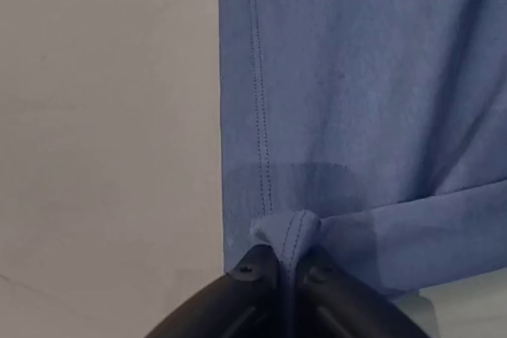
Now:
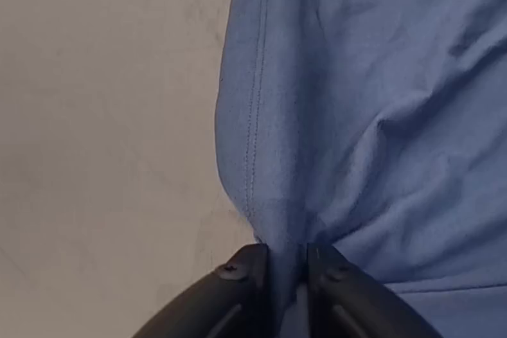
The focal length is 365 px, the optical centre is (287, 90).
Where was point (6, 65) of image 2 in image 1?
out of view
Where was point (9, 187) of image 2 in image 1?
[33, 222]
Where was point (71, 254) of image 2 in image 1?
[125, 275]
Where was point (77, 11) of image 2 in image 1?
[50, 9]
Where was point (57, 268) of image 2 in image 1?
[115, 297]
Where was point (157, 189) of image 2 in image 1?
[202, 163]
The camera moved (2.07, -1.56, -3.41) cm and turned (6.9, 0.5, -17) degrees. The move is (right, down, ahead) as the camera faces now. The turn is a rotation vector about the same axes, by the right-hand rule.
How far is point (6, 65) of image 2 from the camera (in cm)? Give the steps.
In image 1: out of view, so can't triangulate
Estimated depth ≈ 24.5 cm
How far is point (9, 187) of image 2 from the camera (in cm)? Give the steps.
In image 1: (33, 222)
Lens distortion: too large to triangulate
Estimated depth ≈ 18.2 cm
